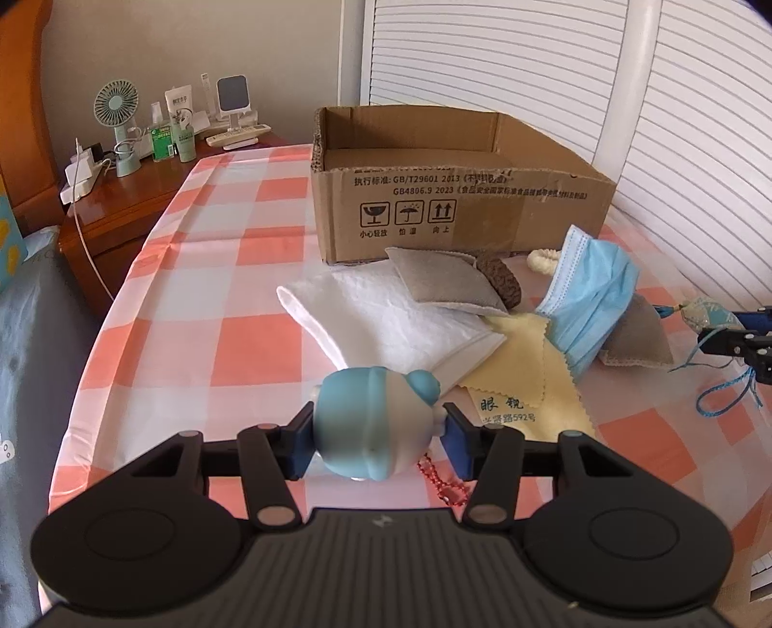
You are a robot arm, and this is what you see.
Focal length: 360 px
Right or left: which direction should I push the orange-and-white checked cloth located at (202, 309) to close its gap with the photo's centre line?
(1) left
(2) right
2
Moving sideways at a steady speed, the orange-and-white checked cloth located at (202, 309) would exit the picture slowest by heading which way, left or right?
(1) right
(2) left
1
